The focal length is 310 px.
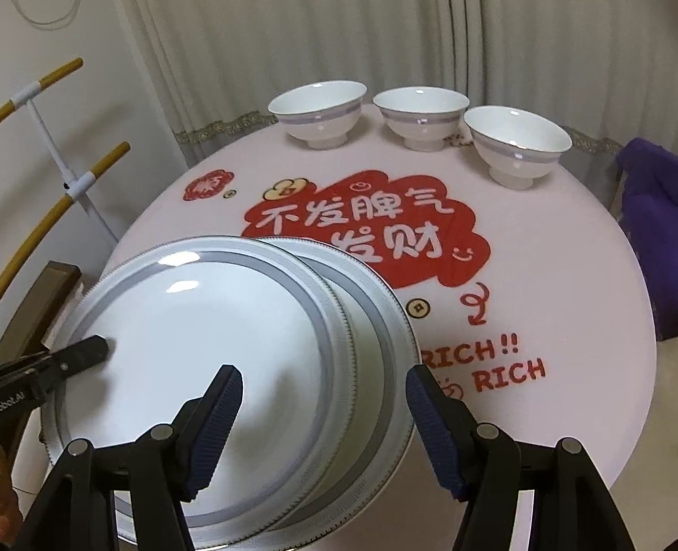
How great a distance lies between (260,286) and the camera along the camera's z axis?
16.9 cm

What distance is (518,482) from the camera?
0.165 feet

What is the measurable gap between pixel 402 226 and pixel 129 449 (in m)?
0.24

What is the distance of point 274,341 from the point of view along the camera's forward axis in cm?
15.6

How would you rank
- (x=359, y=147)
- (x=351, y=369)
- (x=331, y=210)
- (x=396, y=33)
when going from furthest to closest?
(x=396, y=33)
(x=359, y=147)
(x=331, y=210)
(x=351, y=369)

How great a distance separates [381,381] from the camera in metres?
0.14

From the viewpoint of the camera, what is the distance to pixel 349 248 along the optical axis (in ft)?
0.81

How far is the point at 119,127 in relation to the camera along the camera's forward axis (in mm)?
1186

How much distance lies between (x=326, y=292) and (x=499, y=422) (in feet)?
0.40

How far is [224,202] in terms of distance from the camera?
341 mm

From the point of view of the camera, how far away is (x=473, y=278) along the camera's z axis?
0.21m

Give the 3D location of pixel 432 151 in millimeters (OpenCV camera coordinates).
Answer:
(111, -146, 333)

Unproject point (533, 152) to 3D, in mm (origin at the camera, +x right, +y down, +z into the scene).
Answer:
(167, -106, 212)

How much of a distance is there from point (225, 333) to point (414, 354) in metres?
0.10

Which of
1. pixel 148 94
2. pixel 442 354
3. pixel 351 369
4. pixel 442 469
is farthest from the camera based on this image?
pixel 148 94

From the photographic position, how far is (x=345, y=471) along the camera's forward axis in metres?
0.11

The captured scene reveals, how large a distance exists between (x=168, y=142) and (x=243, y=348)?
1874 mm

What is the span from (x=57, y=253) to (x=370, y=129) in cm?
144.5

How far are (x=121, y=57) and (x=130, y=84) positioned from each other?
0.18m

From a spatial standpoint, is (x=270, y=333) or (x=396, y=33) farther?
(x=396, y=33)

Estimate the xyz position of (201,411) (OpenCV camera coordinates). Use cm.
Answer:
(-4.0, 4.0, 7.9)

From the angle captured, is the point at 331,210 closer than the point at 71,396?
No

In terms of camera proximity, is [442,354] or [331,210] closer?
[442,354]
